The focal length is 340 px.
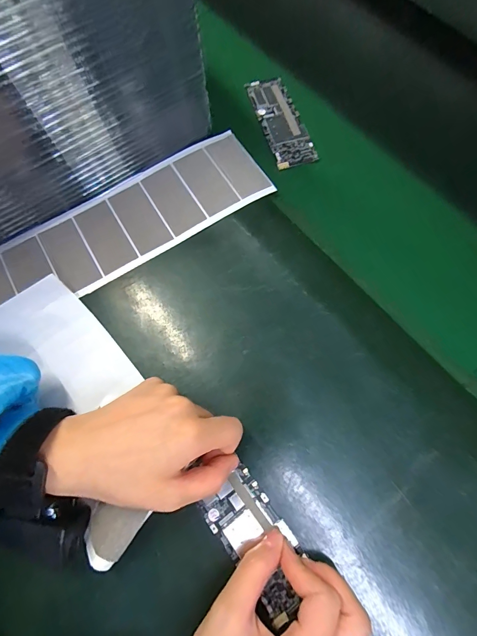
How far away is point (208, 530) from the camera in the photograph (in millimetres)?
242

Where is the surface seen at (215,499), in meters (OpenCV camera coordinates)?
(-0.017, 0.134, 0.249)

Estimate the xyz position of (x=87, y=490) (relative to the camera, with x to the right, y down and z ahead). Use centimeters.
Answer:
(-9.1, 10.4, 20.4)

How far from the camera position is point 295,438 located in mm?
260

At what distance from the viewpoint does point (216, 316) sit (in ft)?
0.947

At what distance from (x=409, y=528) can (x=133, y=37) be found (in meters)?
0.401

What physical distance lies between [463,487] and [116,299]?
1.031 feet

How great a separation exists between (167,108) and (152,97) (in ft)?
0.058

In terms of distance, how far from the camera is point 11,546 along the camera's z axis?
0.229 meters

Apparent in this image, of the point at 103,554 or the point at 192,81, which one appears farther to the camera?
the point at 192,81

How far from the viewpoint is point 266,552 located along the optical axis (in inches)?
8.58

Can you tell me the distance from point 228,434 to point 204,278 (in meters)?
0.135

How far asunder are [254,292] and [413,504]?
7.88 inches

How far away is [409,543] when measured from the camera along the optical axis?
0.238 meters

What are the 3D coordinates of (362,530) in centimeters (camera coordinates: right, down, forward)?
(8.8, 15.1, 24.1)

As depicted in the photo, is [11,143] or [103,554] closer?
[103,554]

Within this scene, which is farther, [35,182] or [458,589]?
[35,182]

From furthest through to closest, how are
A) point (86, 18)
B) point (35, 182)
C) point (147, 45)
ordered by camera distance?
point (35, 182), point (147, 45), point (86, 18)

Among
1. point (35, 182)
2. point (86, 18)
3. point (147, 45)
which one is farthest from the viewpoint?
point (35, 182)

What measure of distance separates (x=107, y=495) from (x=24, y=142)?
257mm

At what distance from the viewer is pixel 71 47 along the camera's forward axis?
0.727ft

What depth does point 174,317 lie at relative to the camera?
0.292 m

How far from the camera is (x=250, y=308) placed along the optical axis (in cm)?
28.8
